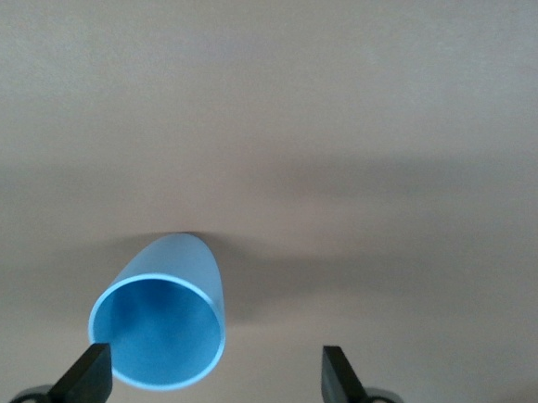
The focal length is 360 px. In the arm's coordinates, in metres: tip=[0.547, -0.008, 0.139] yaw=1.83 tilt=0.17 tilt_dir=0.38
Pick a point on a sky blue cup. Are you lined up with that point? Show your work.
Sky blue cup: at (160, 314)
Spot straight below the gripper: (222, 296)
Offset right in the picture ~ -0.052 m
Offset up in the picture ~ -0.043 m
Picture right, in the arm's axes = (cos(yaw), sin(yaw)) = (cos(1.83), sin(1.83)) = (-0.256, 0.967)
Picture up, in the arm's axes = (-sin(yaw), cos(yaw)) = (-0.967, -0.256)
Move = offset right * picture right + offset up * picture up = -0.052 * (-0.256, 0.967) + (-0.043) * (-0.967, -0.256) = (0.055, -0.039) m
New position = tip + move = (0.547, -0.008) + (0.055, -0.039) = (0.602, -0.047) m
Distance to move = sqrt(0.055**2 + (-0.039)**2) = 0.067 m
Lined up (within 0.02 m)? 0.067 >= 0.02, so no
